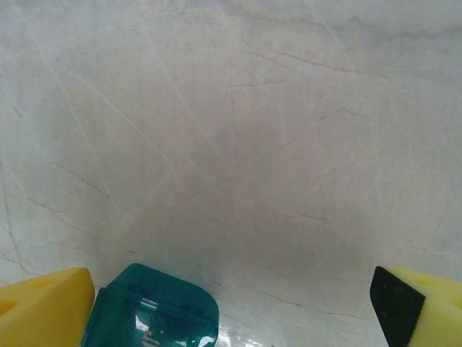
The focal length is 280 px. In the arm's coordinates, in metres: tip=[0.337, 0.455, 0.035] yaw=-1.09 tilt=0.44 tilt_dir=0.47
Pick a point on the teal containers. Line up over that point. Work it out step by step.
Teal containers: at (153, 309)
Spot straight below the gripper: (231, 265)
Gap right in the image ≈ -0.025 m
Gap up in the image ≈ -0.006 m
Image right, in the arm's axes = (cos(yaw), sin(yaw)) = (cos(-1.09), sin(-1.09)) = (0.462, -0.887)
Image up, in the arm's axes = (-sin(yaw), cos(yaw)) = (0.887, 0.462)
Move = gap right × image right + gap up × image up = -0.025 × (0.462, -0.887) + (-0.006) × (0.887, 0.462) = (-0.017, 0.019) m
Goal = tip + move = (0.337, 0.455) + (-0.017, 0.019) = (0.320, 0.474) m
Distance to move = √((-0.017)² + 0.019²) = 0.025 m
Lined up already (within 0.02 m)? 0.025 ≥ 0.02, so no
